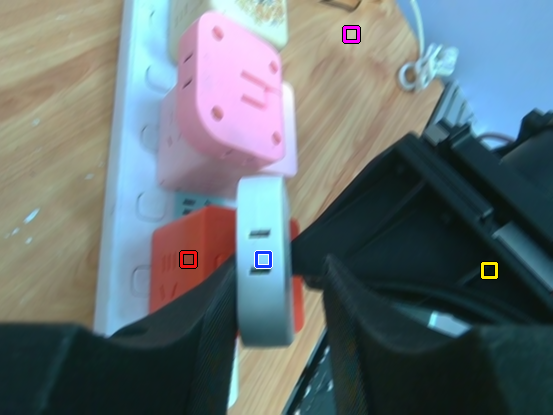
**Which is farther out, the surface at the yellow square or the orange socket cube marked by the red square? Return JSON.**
{"value": "orange socket cube marked by the red square"}

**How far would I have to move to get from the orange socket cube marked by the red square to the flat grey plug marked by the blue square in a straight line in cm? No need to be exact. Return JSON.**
{"value_cm": 6}

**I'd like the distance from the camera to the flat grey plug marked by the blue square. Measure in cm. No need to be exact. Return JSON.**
{"value_cm": 13}

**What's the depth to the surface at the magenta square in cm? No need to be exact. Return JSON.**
{"value_cm": 46}

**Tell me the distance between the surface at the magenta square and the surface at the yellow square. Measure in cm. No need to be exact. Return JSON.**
{"value_cm": 41}

